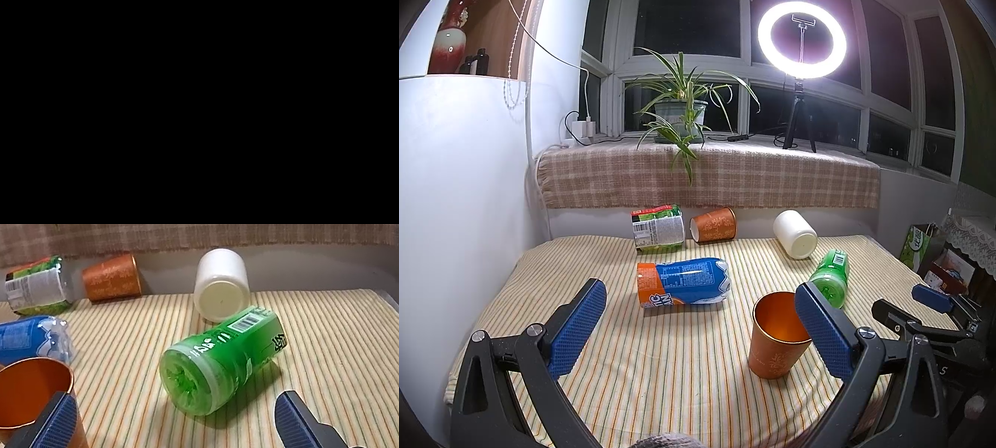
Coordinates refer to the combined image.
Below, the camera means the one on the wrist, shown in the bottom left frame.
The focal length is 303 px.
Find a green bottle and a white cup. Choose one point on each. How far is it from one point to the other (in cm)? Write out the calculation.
Green bottle: pixel (221, 363), depth ≈ 22.8 cm
White cup: pixel (221, 285), depth ≈ 35.1 cm
Gap across the image ≈ 7.3 cm
Depth gap = 35.1 − 22.8 = 12.3 cm
Total distance = √(gap across the image² + depth gap²) = √(7.3² + 12.3²) = 14.3 cm
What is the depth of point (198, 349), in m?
0.23
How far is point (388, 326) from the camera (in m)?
0.33
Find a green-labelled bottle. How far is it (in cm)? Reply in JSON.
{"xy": [37, 284], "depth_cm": 41.6}
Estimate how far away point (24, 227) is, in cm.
47.6
